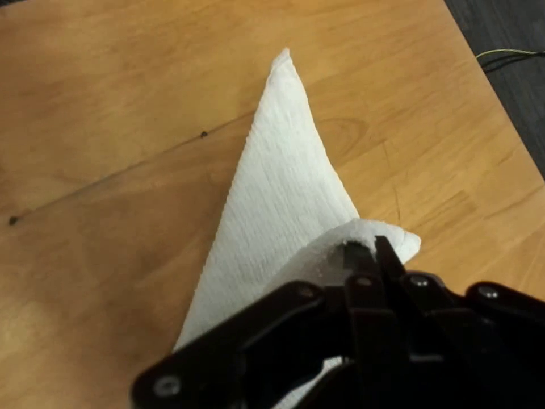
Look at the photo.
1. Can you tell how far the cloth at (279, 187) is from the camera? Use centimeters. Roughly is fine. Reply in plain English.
From where the picture was taken, the cloth at (279, 187) is about 33 centimeters away.
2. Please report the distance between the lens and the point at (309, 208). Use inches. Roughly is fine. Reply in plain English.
From where the picture was taken, the point at (309, 208) is about 13 inches away.
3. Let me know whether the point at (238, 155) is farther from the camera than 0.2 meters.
yes
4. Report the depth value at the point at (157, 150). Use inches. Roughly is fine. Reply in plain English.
The range from the camera to the point at (157, 150) is 13 inches.
